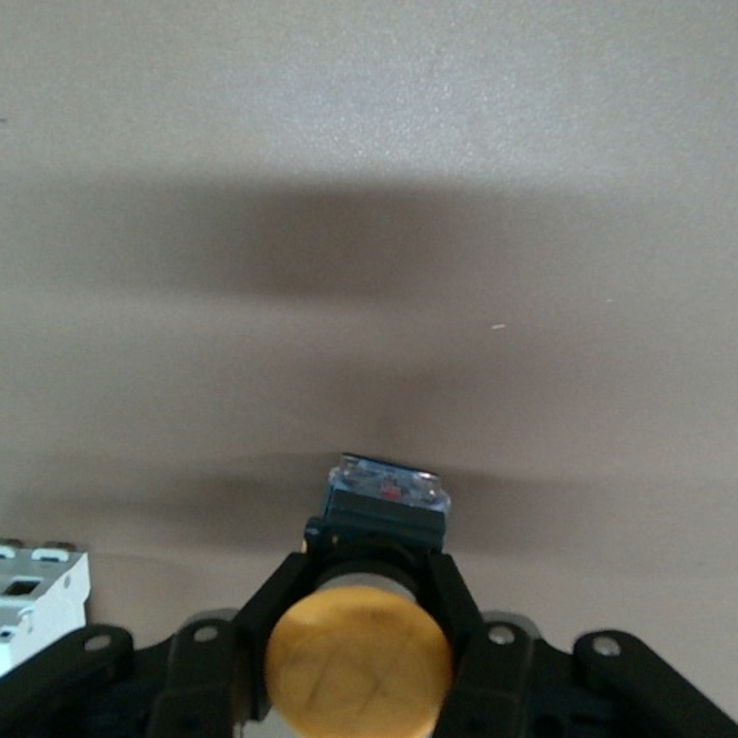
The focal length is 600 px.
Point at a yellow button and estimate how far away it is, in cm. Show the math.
Location: (359, 664)
Edge pixels: (266, 661), (451, 661)
Size in the image = 451 − 266 = 185 px
Actual size ≈ 3.7 cm
Depth = focal length × actual size ÷ size in the image = 600 × 3.7 ÷ 185 = 12.0 cm
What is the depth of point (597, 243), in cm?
17.2
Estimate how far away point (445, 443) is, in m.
0.190
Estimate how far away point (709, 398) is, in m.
0.188
